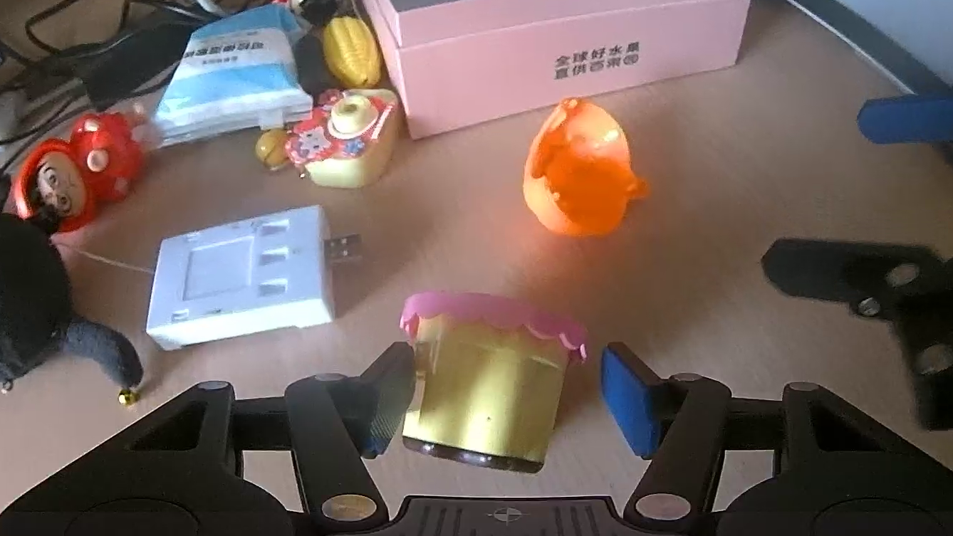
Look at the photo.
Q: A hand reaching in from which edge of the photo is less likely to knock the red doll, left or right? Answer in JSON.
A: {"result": "right"}
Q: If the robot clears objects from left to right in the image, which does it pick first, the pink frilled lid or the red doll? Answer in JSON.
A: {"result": "the red doll"}
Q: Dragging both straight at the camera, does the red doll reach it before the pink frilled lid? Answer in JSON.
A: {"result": "no"}
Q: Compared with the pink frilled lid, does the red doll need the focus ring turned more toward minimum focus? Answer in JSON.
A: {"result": "no"}
